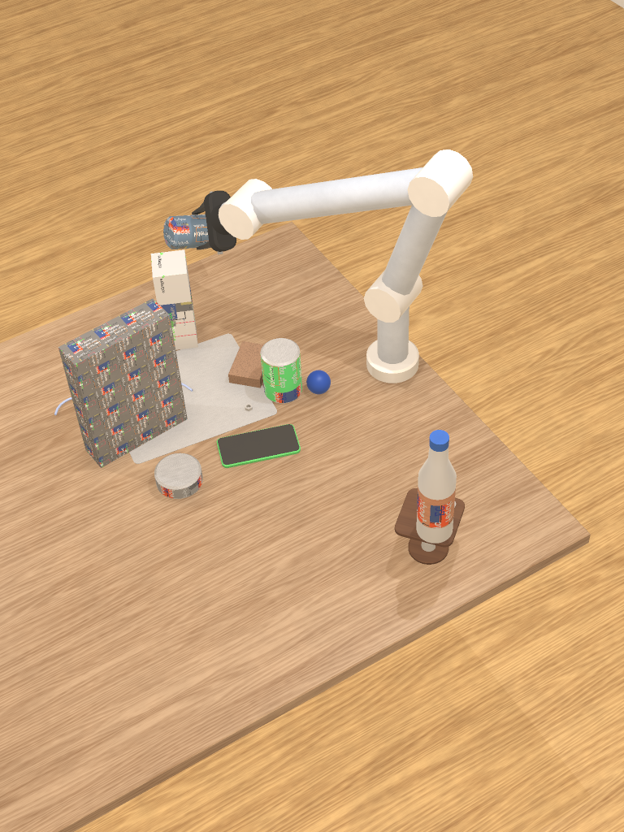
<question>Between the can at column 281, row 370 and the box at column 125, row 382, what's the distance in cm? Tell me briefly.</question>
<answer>roughly 30 cm</answer>
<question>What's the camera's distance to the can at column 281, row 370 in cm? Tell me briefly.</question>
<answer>It's 234 cm away.</answer>
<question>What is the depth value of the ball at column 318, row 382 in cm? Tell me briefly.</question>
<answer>Maybe 239 cm.</answer>
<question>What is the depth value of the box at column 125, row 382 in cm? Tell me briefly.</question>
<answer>I'd estimate 223 cm.</answer>
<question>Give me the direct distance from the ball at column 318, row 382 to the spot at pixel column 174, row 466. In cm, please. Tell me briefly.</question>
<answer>Approximately 33 cm.</answer>
